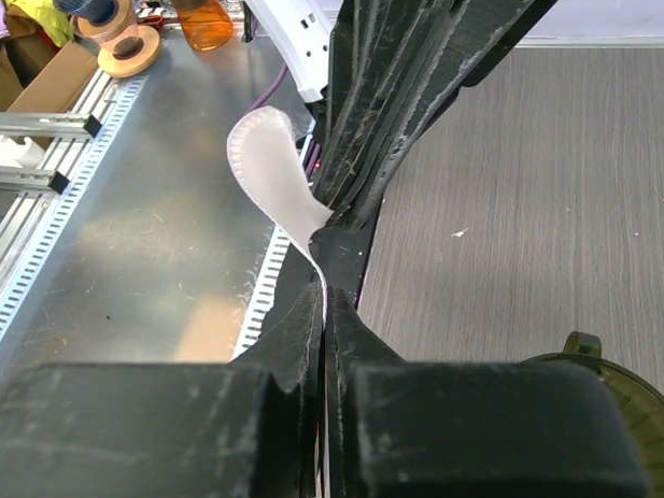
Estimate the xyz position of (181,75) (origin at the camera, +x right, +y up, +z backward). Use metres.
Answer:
(-0.265, 0.304, -0.733)

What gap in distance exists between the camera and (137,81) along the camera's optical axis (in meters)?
0.75

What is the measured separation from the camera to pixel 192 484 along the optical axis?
0.103 feet

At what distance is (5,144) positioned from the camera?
73.8cm

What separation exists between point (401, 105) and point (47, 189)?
28.18 inches

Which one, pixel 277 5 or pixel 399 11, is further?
pixel 277 5

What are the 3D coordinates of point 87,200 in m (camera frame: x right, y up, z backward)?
(-0.378, 0.075, -0.646)

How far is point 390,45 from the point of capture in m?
0.11

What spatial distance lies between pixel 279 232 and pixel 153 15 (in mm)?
567

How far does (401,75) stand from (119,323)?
1.757 ft

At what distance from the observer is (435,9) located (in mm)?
107

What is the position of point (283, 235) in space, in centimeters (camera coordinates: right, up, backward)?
(-6.3, 1.8, -54.7)

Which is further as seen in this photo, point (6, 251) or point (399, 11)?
point (6, 251)

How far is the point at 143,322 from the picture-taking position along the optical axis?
1.747 ft

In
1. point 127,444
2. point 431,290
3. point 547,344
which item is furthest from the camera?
point 431,290

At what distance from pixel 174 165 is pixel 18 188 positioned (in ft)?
0.90

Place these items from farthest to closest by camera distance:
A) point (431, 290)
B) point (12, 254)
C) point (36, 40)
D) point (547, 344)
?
1. point (36, 40)
2. point (12, 254)
3. point (431, 290)
4. point (547, 344)

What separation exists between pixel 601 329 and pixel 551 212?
0.462ft

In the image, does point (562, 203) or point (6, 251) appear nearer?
point (562, 203)

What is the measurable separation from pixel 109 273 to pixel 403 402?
24.63 inches

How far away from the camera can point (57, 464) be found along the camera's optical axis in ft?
0.10

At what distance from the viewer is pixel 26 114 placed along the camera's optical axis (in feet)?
2.42

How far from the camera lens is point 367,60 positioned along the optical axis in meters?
0.11
